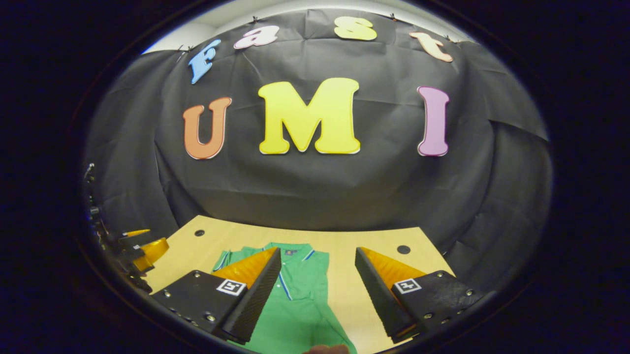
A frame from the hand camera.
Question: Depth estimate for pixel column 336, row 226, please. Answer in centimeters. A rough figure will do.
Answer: ~61 cm.

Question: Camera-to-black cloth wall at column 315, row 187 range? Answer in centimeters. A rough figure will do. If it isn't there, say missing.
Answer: ~55 cm.

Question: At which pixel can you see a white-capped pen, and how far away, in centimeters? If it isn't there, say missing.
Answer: missing

